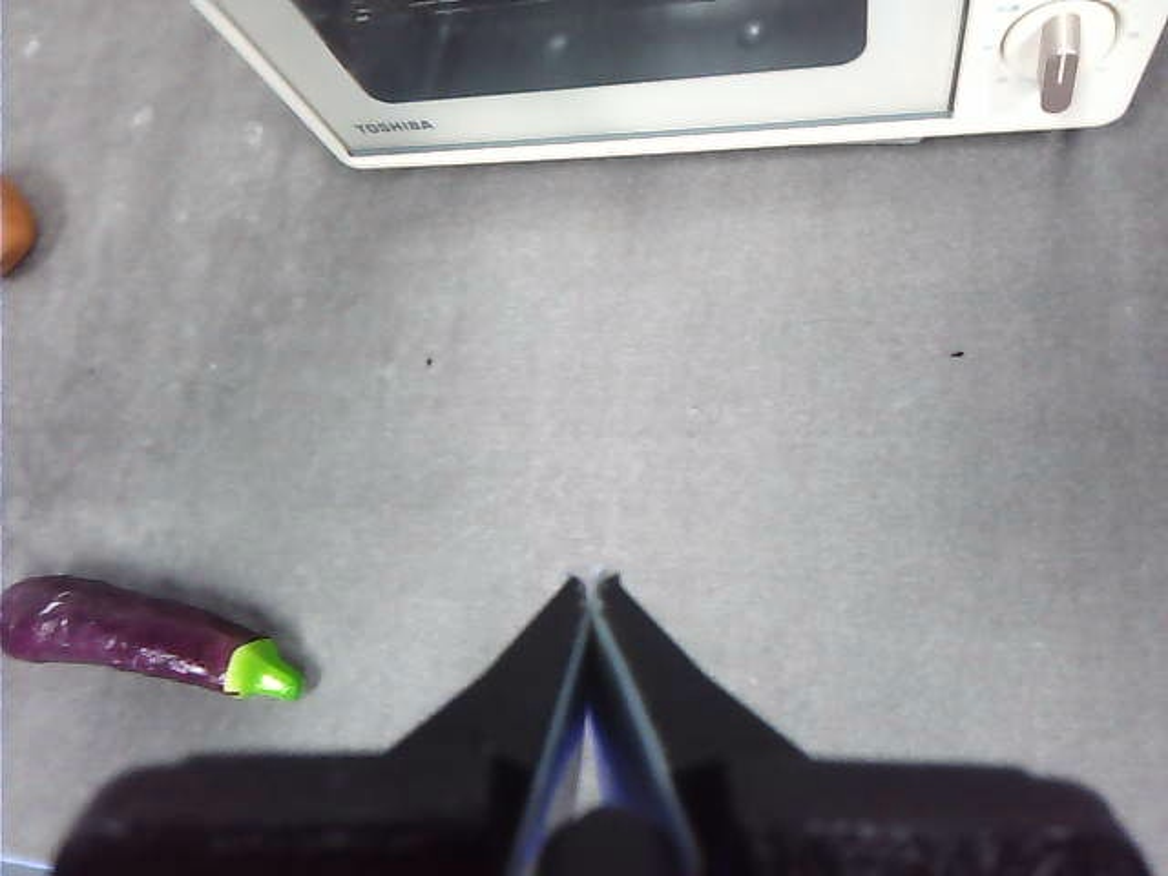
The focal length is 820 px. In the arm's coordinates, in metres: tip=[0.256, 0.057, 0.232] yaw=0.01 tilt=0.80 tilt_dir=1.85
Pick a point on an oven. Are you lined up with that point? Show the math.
Oven: pixel (639, 75)
Spot straight below the gripper: (733, 702)
Gap right in the picture ≈ -0.018 m
Gap up in the picture ≈ 0.250 m
Picture right, in the arm's axes = (cos(yaw), sin(yaw)) = (cos(0.01), sin(0.01)) = (1.000, 0.010)
Picture up, in the arm's axes = (-sin(yaw), cos(yaw)) = (-0.010, 1.000)
Move = gap right × picture right + gap up × picture up = -0.018 × (1.000, 0.010) + 0.250 × (-0.010, 1.000) = (-0.020, 0.250) m
New position = tip + move = (0.256, 0.057) + (-0.020, 0.250) = (0.236, 0.307) m
Length of the move = √((-0.020)² + 0.250²) = 0.251 m
Lined up (within 0.02 m)? 0.251 ≥ 0.02, so no
